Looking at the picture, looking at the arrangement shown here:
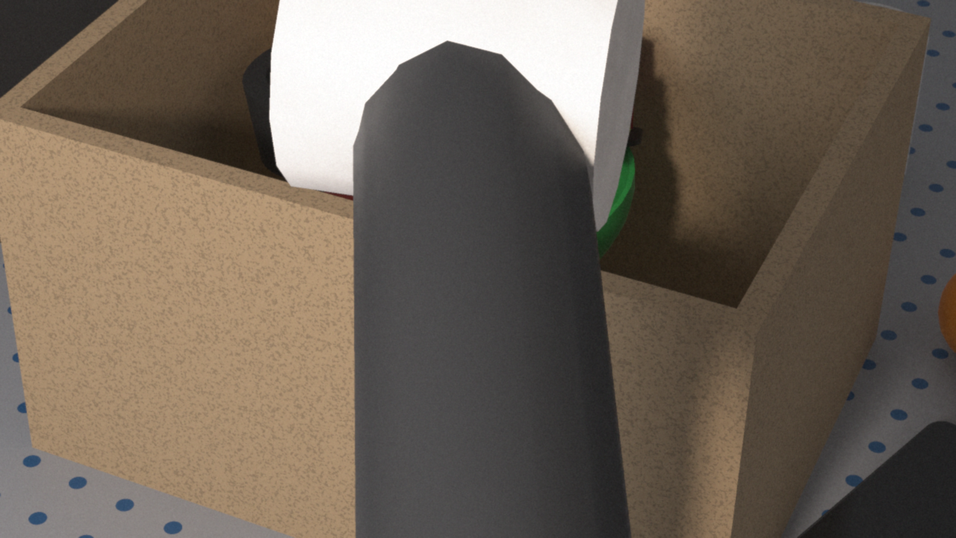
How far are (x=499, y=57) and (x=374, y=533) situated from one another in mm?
160

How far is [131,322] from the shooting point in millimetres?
1046

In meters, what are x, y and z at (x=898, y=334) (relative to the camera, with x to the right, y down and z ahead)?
(0.253, 0.039, 1.233)

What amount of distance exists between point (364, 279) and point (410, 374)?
50mm

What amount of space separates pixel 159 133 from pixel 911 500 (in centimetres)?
46.2

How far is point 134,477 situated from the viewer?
111.5 centimetres

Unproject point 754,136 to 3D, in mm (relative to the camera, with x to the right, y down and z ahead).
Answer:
(159, -76, 1172)

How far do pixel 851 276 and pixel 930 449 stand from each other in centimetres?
12.6

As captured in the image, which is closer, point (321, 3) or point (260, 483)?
point (321, 3)

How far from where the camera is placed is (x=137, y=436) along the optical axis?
3.591 feet

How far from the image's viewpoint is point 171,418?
3.527 ft

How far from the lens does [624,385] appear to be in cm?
92.7

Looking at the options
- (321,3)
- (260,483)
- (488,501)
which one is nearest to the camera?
(488,501)

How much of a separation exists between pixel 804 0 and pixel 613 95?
1.696 feet

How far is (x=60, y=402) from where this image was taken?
3.630 ft

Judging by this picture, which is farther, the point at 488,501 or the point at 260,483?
the point at 260,483

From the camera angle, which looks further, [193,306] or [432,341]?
[193,306]

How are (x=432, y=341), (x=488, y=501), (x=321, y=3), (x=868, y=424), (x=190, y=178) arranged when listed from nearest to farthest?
(x=488, y=501) → (x=432, y=341) → (x=321, y=3) → (x=190, y=178) → (x=868, y=424)

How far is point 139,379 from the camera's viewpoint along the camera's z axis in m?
1.068

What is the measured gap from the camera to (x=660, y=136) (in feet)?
3.935

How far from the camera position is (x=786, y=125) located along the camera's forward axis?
3.801ft

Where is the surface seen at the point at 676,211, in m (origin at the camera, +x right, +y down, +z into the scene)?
(0.119, -0.034, 1.225)

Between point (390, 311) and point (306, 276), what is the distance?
0.435m
